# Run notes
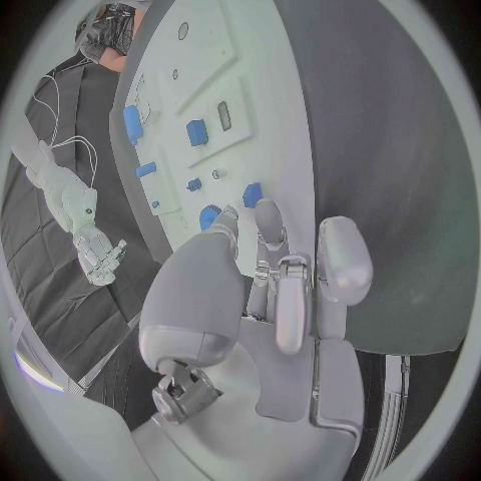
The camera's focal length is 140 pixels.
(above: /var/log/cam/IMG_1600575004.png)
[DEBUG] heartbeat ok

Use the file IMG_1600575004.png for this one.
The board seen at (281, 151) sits 11.3 centimeters from the camera.
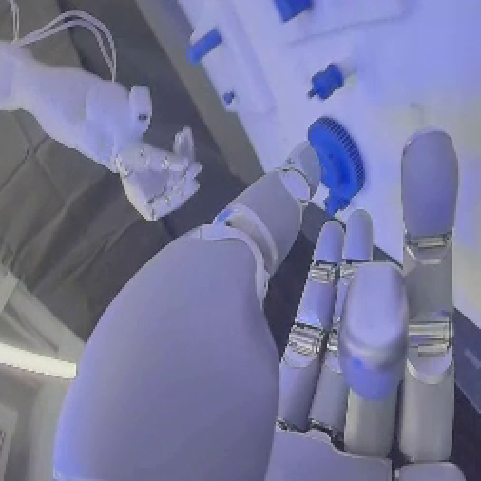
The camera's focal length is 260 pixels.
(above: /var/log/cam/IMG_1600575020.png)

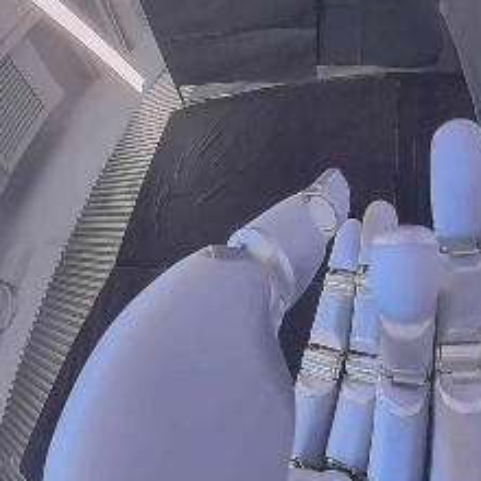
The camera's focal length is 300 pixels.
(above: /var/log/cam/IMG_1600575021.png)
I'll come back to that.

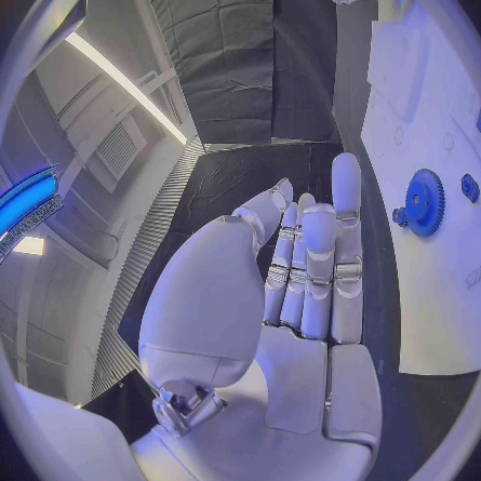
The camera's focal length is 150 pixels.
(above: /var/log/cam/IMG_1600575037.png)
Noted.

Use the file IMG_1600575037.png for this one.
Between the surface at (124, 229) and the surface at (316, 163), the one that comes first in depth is the surface at (316, 163).
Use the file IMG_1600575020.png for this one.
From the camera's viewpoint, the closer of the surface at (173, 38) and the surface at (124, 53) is the surface at (173, 38).
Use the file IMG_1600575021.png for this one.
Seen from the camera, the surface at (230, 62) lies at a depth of 128.6 centimeters.
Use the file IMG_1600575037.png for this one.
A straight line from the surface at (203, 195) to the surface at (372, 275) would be 112.8 centimeters long.
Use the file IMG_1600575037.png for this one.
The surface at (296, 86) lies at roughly 80.0 centimeters from the camera.
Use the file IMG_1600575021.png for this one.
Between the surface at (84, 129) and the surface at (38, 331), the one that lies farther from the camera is the surface at (84, 129).
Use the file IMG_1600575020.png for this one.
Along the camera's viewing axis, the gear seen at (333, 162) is 19.6 centimeters out.
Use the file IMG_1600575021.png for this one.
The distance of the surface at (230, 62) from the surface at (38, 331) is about 144.0 centimeters.
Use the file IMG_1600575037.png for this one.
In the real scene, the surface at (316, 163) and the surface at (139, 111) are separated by 233.0 centimeters, point to point.
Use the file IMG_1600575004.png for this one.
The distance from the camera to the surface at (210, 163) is 16.3 centimeters.
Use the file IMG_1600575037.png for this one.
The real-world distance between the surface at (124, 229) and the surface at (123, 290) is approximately 64.3 centimeters.
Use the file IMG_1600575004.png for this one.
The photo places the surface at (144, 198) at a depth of 37.4 centimeters.
